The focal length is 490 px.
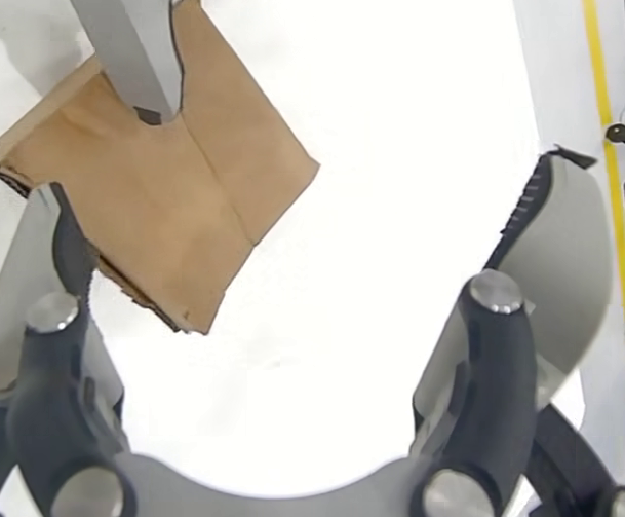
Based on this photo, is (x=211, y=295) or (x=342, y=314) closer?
(x=211, y=295)

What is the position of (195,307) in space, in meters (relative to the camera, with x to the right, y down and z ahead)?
(-0.042, 0.017, 0.172)

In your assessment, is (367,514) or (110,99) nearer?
(367,514)

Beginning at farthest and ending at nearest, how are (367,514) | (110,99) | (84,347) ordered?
(110,99), (84,347), (367,514)

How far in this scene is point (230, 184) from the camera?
0.558 feet

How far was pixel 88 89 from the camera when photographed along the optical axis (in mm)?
135

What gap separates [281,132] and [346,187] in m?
0.137

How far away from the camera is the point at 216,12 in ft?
0.762

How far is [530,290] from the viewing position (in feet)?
0.298

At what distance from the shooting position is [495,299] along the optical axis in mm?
87

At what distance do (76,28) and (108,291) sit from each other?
0.123 meters

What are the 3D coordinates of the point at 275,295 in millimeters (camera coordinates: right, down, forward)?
(-26, 22, 301)

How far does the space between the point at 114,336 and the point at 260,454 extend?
12.9 cm

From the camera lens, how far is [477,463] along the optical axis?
7.2cm

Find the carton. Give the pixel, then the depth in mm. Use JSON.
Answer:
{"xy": [171, 183], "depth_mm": 157}

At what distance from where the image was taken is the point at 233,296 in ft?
0.932

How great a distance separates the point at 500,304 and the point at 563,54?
188.7cm

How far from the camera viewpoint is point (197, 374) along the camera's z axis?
284 mm
